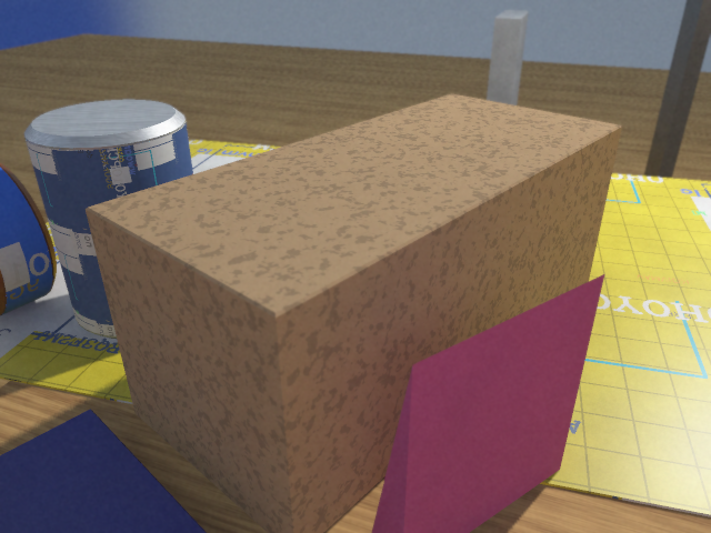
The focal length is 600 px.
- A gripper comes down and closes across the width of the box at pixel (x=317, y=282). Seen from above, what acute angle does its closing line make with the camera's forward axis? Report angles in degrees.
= 48
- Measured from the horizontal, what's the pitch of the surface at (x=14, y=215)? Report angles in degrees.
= 61
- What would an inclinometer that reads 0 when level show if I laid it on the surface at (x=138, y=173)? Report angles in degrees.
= 90
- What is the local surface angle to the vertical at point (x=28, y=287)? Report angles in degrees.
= 26
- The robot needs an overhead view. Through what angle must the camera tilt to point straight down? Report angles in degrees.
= 61
